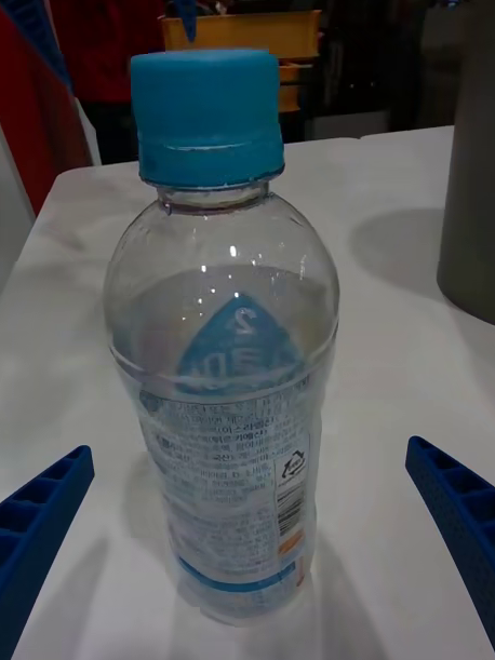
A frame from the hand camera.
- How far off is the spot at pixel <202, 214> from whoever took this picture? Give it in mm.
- about 93 mm
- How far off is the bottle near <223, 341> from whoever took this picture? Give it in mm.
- about 96 mm
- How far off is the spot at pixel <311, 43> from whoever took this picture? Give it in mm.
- about 1275 mm
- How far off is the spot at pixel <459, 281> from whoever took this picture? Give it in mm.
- about 366 mm
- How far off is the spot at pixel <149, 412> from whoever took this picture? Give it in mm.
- about 112 mm
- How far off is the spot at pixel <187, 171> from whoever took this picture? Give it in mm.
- about 86 mm
